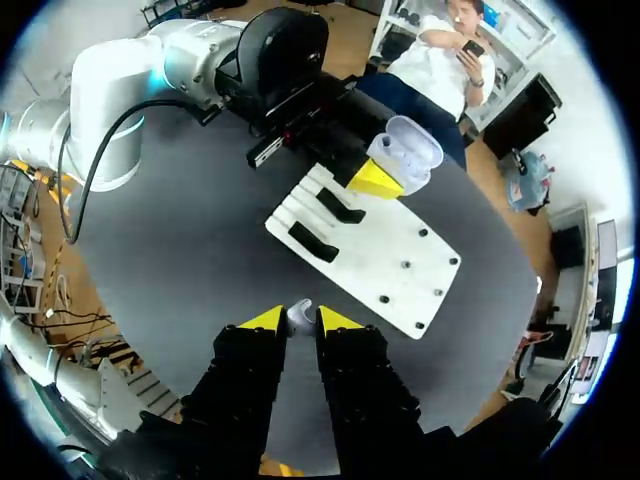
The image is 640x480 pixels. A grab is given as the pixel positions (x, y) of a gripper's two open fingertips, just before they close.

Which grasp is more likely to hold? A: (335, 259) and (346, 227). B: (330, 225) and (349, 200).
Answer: B

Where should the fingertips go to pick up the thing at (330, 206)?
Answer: [[328, 221], [345, 199]]

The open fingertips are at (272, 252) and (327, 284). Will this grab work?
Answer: No

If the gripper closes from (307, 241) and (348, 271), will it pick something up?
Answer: No

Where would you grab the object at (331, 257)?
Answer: [[301, 257], [320, 232]]

